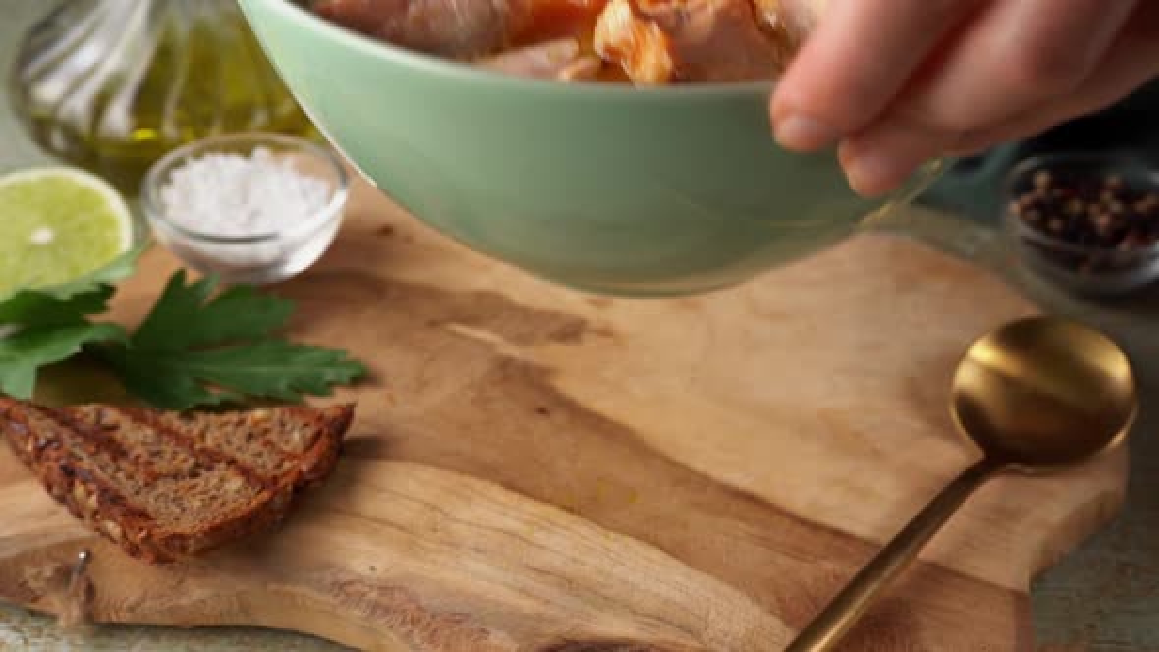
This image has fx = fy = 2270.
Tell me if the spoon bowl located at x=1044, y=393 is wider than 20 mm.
Yes
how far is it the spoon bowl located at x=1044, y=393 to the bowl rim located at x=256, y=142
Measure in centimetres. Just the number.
24.3
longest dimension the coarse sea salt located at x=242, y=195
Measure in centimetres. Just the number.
4.9
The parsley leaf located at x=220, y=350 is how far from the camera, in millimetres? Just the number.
595
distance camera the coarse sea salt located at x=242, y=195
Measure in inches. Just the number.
25.7
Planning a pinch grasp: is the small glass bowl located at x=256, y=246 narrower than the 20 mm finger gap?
No
